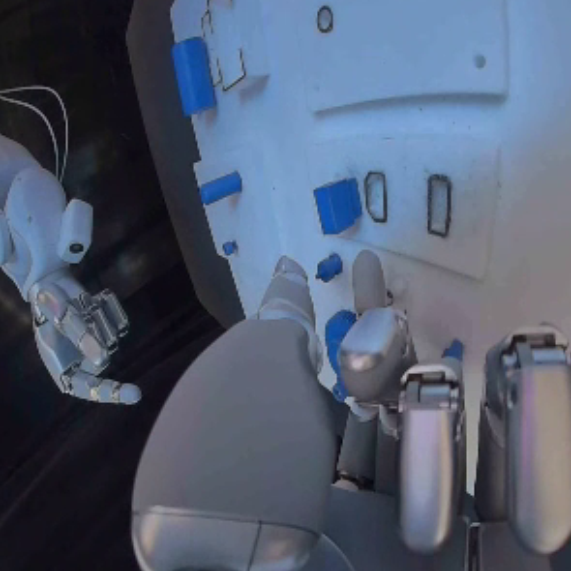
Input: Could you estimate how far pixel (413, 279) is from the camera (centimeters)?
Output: Somewhere near 14 cm.
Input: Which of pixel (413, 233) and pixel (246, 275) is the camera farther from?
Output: Pixel (246, 275) sits farther back.
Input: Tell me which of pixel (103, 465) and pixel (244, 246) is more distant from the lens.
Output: Pixel (103, 465) lies farther out.
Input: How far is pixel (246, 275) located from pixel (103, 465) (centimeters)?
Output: Around 72 cm.
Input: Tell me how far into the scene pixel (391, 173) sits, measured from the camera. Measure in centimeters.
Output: The depth is 12 cm.
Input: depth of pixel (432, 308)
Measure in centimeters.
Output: Around 14 cm.
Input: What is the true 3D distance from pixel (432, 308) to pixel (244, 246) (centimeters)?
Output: Looks like 20 cm.
